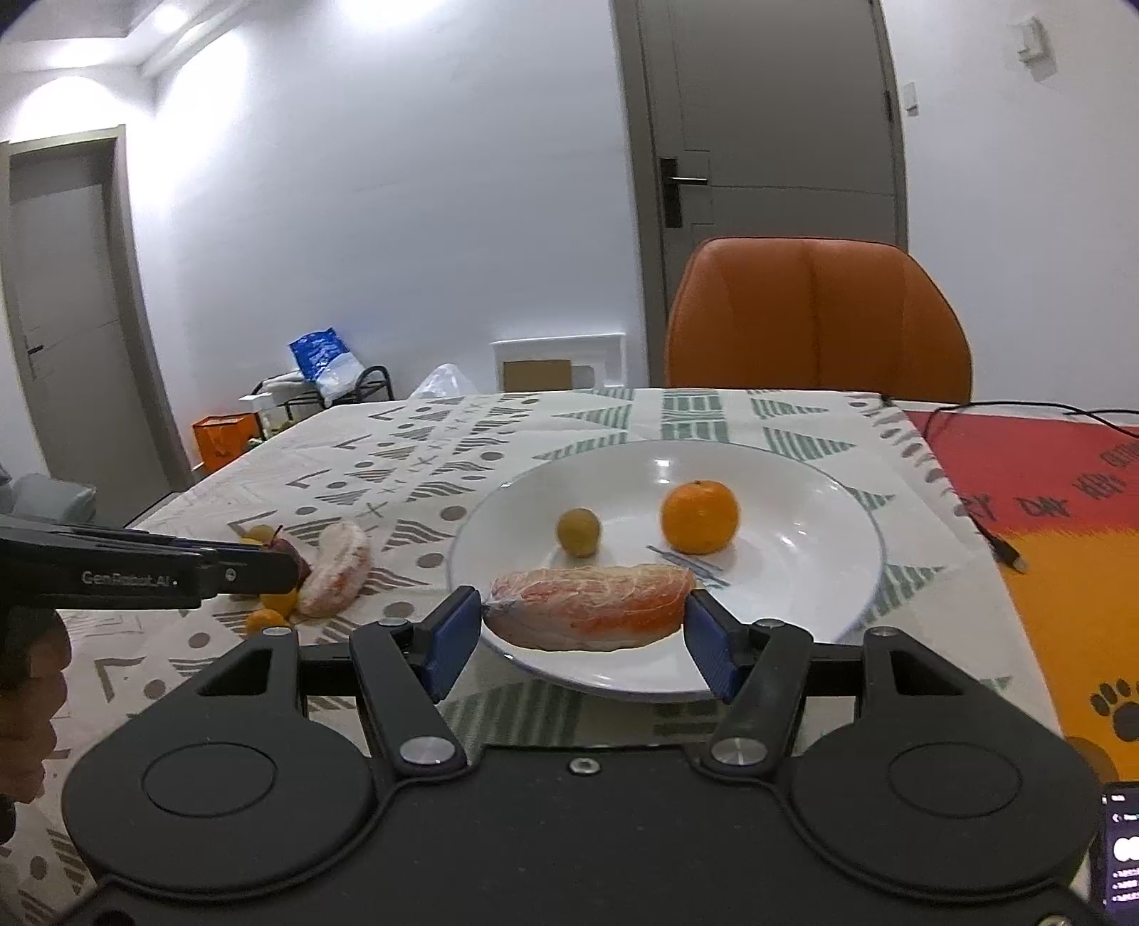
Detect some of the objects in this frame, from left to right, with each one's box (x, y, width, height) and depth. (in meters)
1. orange box: [192, 413, 68, 61], 2.158 m
2. small yellow fruit: [241, 524, 37, 21], 0.317 m
3. small yellow fruit: [244, 608, 46, 27], 0.235 m
4. small yellow fruit: [261, 588, 38, 30], 0.256 m
5. blue plastic package: [290, 328, 74, 73], 1.838 m
6. clear plastic bag: [409, 363, 69, 36], 1.742 m
7. white plate: [447, 440, 437, 261], 0.257 m
8. small yellow fruit: [556, 508, 46, 50], 0.284 m
9. gray door: [616, 0, 289, 303], 1.330 m
10. orange fruit: [661, 480, 79, 76], 0.270 m
11. brown leather chair: [666, 238, 306, 164], 0.716 m

